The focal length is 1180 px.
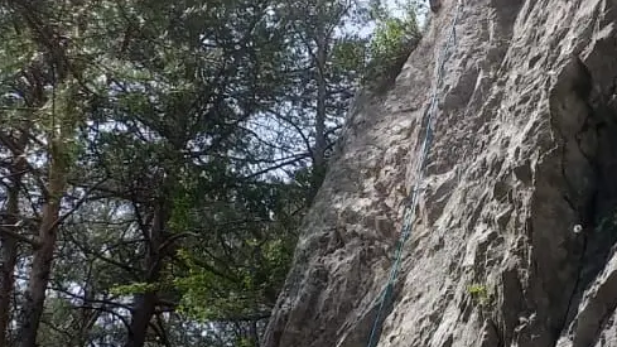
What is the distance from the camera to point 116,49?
7.43 metres

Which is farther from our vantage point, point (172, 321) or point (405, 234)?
point (172, 321)

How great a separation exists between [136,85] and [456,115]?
2.68m

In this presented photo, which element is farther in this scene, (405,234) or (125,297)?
(125,297)

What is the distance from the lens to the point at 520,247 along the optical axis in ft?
17.8

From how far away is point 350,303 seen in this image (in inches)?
350

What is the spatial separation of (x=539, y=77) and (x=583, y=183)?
1383 millimetres

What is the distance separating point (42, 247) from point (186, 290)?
159 cm

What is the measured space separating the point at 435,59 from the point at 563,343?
5.72 meters

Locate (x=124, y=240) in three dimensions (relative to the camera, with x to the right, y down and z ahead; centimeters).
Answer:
(-218, 80, 1466)

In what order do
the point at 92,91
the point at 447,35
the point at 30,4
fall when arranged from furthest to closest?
the point at 447,35 > the point at 92,91 > the point at 30,4

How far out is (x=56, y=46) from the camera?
675 centimetres

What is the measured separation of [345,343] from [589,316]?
3814 mm

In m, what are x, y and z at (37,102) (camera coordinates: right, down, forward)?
(-2.77, -0.73, 12.70)

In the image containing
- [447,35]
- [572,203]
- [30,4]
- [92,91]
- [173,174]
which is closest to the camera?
[572,203]

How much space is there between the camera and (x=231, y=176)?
1293cm

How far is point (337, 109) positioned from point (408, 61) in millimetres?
2895

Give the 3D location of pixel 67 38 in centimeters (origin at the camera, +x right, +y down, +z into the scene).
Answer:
(-133, -76, 684)

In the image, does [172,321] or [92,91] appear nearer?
[92,91]

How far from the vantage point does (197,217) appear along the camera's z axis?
1272 centimetres

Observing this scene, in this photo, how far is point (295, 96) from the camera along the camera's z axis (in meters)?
14.2

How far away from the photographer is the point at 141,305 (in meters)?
13.2

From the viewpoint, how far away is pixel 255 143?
44.6 ft
